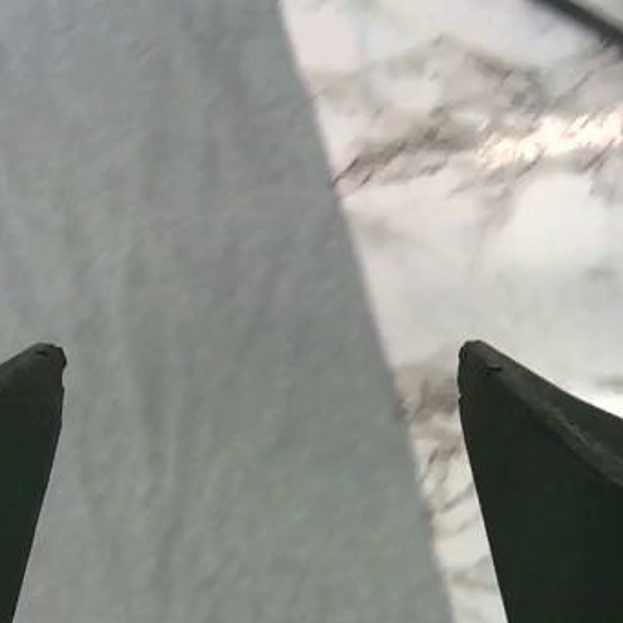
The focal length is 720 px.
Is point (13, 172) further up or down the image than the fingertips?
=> up
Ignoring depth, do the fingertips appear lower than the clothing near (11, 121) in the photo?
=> yes
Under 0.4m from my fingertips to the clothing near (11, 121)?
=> yes
